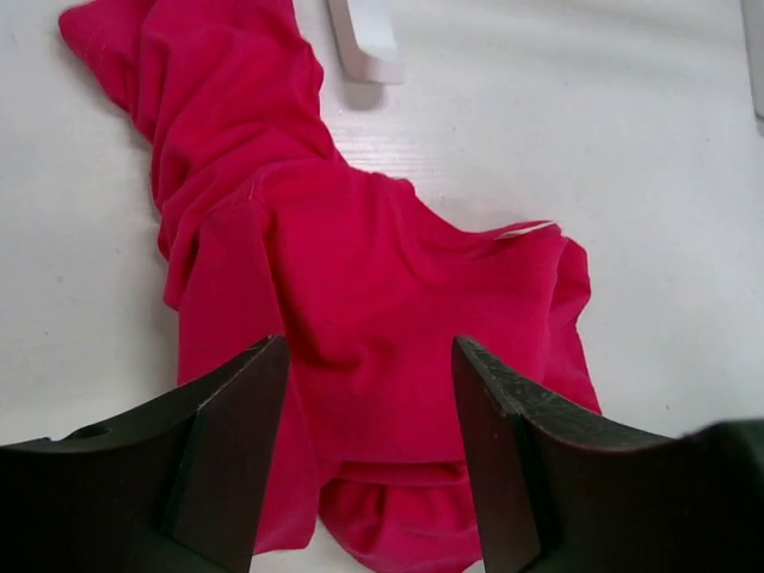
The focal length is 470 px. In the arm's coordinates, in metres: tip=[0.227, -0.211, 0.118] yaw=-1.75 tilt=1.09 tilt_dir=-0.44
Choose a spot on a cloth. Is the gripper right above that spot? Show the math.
Cloth: at (314, 250)
Spot straight below the gripper: (319, 347)
Error right in the image ≈ 0.002 m
Error up in the image ≈ 0.044 m
Image right, in the arm's axes = (cos(yaw), sin(yaw)) = (cos(-1.75), sin(-1.75)) = (-0.178, -0.984)
Image up, in the arm's axes = (-sin(yaw), cos(yaw)) = (0.984, -0.178)
Move = error right · image right + error up · image up = 0.002 · (-0.178, -0.984) + 0.044 · (0.984, -0.178) = (0.043, -0.010) m
New position = tip + move = (0.227, -0.211) + (0.043, -0.010) = (0.270, -0.221) m
Length of the move = √(0.043² + (-0.010)²) = 0.044 m
Lined up (within 0.02 m)? 0.044 ≥ 0.02, so no
